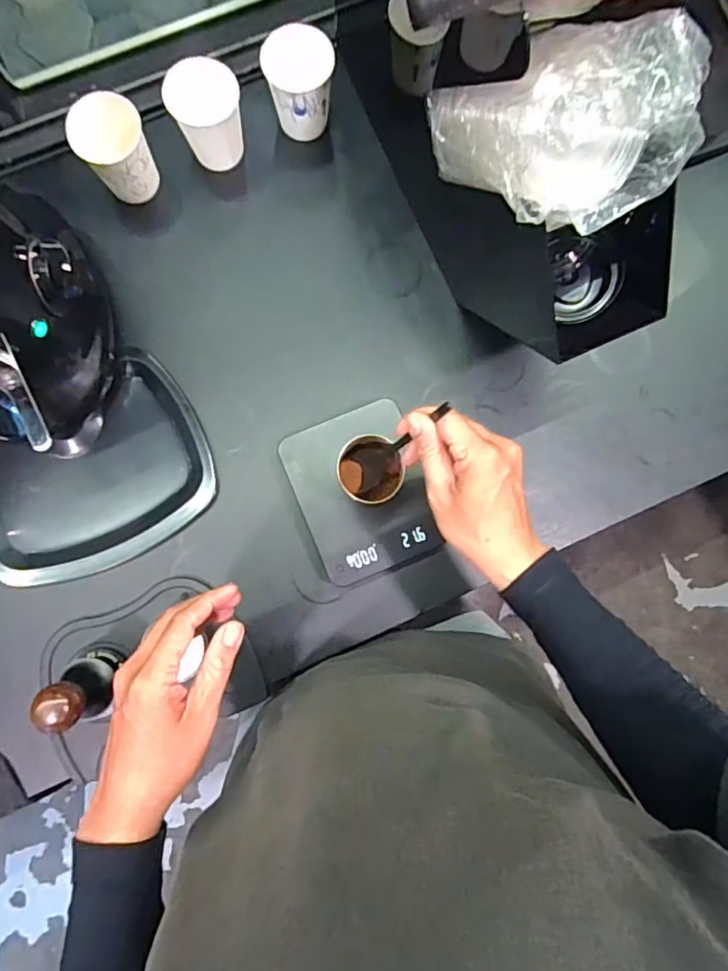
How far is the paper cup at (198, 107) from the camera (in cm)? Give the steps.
Opposite edges: (178, 61), (240, 162)
Real size ≈ 12.0 cm
Apparent size = √((240 - 178)² + (162 - 61)²) = 119 px
Focal length ≈ 540 px
Depth = focal length · real size / apparent size = 540 · 12.0 / 119 = 54.5 cm
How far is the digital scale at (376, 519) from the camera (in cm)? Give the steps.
Opposite edges: (333, 417), (393, 569)
Real size ≈ 16.3 cm
Apparent size = √((393 - 333)² + (569 - 417)²) = 163 px
Depth = focal length · real size / apparent size = 540 · 16.3 / 163 = 54.0 cm
